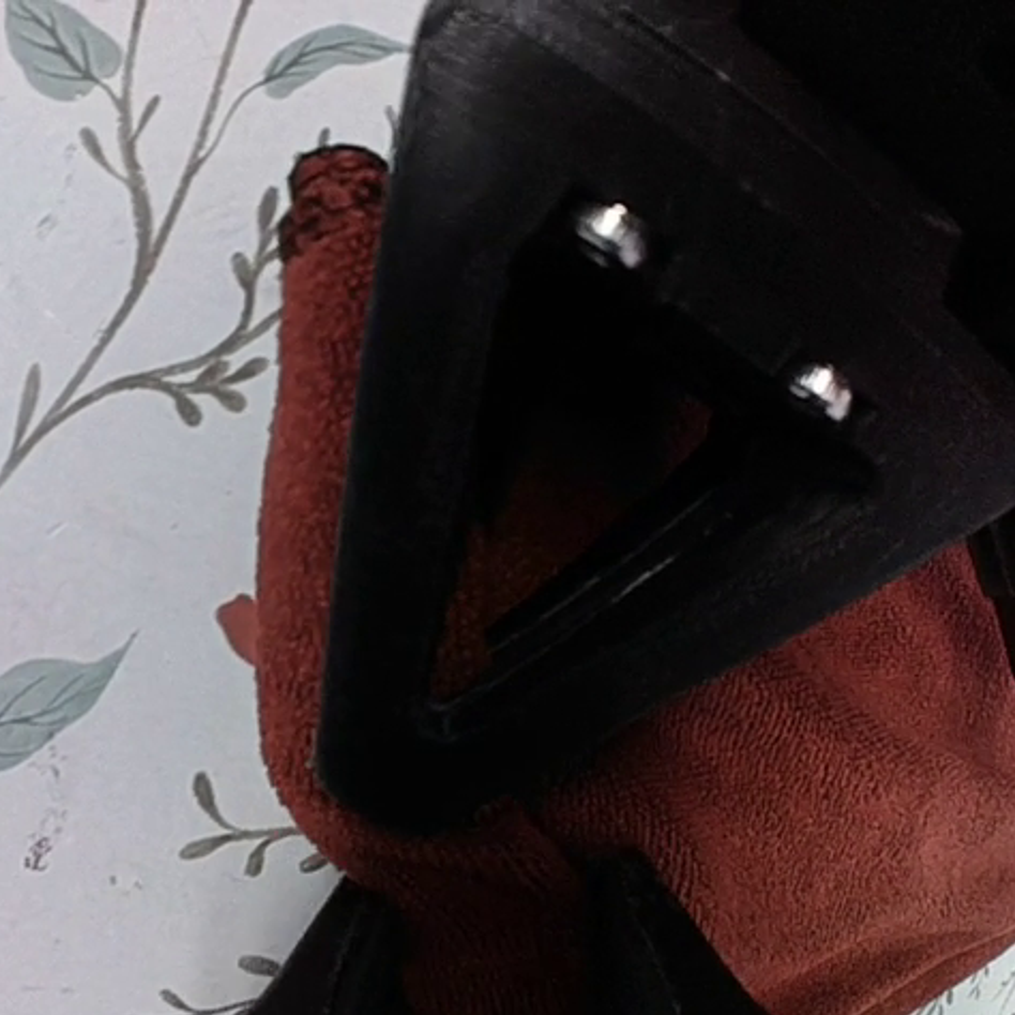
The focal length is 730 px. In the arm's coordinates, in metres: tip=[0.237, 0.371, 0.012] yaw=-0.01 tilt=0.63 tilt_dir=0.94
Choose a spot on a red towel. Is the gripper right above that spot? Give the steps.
Red towel: pixel (866, 814)
Spot straight below the gripper: (496, 881)
Offset right in the picture: about 0.066 m
Offset up in the picture: about -0.002 m
Picture right, in the arm's axes = (cos(yaw), sin(yaw)) = (cos(-0.01), sin(-0.01)) = (1.000, -0.010)
Picture up, in the arm's axes = (-sin(yaw), cos(yaw)) = (0.010, 1.000)
Move = offset right * picture right + offset up * picture up = 0.066 * (1.000, -0.010) + (-0.002) * (0.010, 1.000) = (0.066, -0.003) m
Goal = tip + move = (0.237, 0.371) + (0.066, -0.003) = (0.303, 0.368) m
Length of the move = sqrt(0.066^2 + (-0.003)^2) = 0.066 m
Lined up (within 0.02 m)? 0.066 >= 0.02, so no
